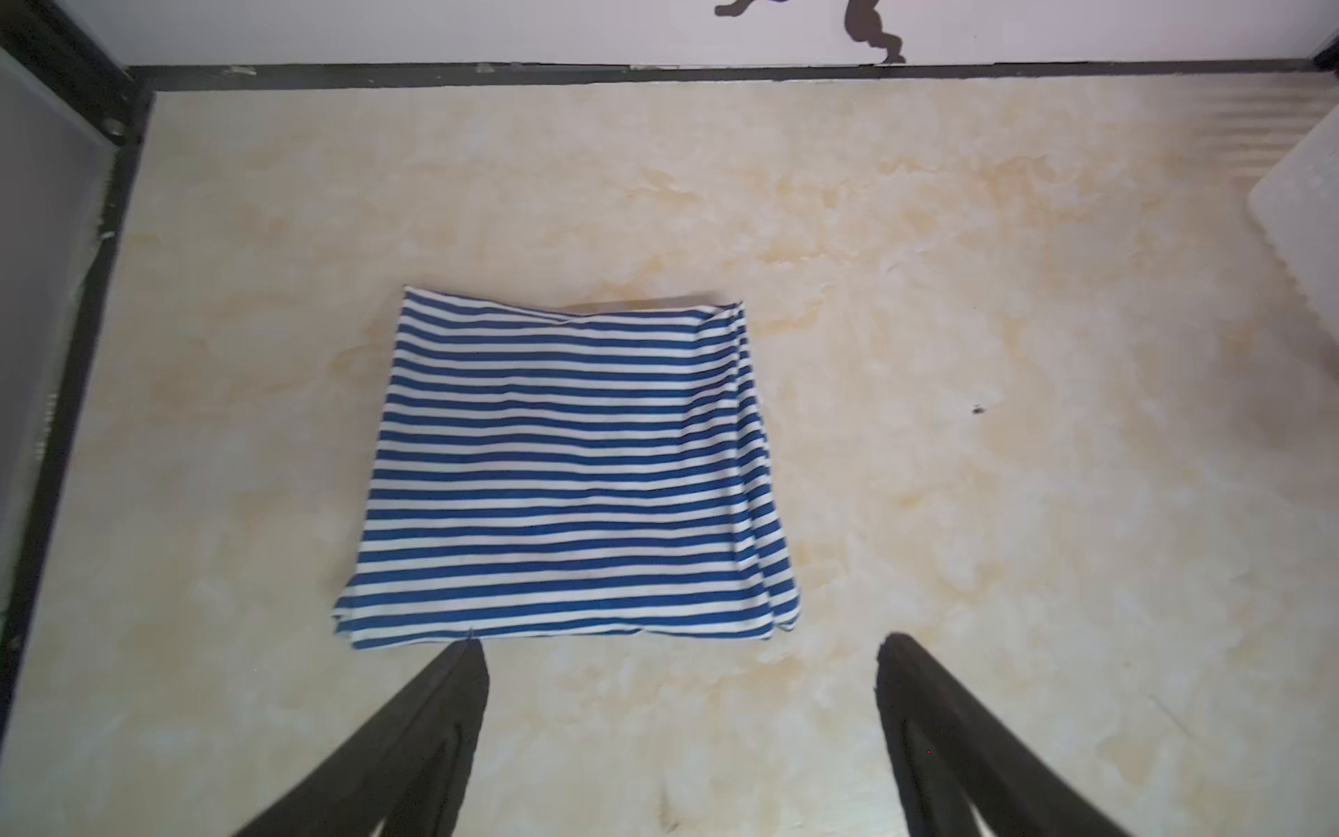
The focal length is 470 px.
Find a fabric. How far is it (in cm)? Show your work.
Location: (572, 464)
Edge pixels: (372, 468), (770, 458)
Apparent span = √((770 - 372)² + (468 - 458)²) = 398 px
Physical span ≈ 22.8 cm
Depth = focal length · physical span / apparent span = 470 · 22.8 / 398 = 26.9 cm
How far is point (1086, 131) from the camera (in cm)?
42.7
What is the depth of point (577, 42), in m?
0.389
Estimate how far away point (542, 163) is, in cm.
34.6
